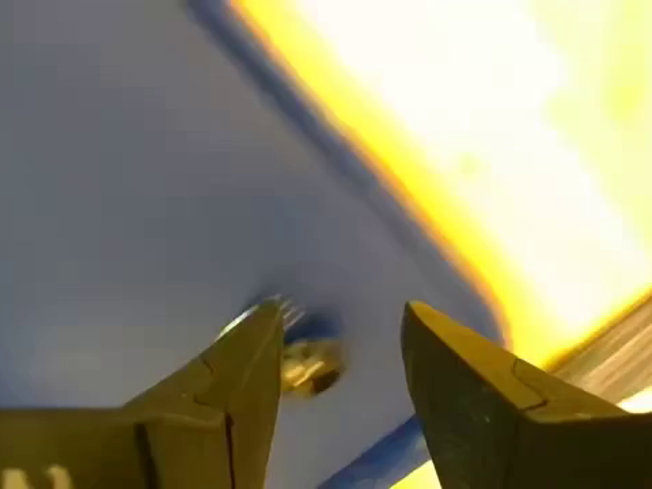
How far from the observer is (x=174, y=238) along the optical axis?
0.873ft

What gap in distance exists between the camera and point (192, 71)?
0.812ft

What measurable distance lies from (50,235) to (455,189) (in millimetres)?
250

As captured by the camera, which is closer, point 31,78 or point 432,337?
point 432,337

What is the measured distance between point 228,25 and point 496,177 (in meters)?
0.181

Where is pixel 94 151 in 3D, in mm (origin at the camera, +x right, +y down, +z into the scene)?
(-137, -55, 251)

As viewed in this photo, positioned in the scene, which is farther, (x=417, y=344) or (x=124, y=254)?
(x=124, y=254)

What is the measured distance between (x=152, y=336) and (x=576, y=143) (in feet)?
0.947

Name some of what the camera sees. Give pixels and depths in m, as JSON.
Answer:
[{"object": "cutlery heads", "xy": [299, 356], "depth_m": 0.283}]

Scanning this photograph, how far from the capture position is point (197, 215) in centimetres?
26.4

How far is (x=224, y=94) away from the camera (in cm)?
25.1

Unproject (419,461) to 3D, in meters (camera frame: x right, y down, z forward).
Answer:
(0.058, 0.137, 0.281)

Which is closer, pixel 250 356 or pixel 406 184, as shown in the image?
pixel 250 356

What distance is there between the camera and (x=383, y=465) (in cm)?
29.2

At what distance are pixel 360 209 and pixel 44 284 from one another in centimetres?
20.4

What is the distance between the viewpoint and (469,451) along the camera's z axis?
0.073m

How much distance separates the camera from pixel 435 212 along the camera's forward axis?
0.907ft

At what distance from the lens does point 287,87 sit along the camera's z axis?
0.833 ft
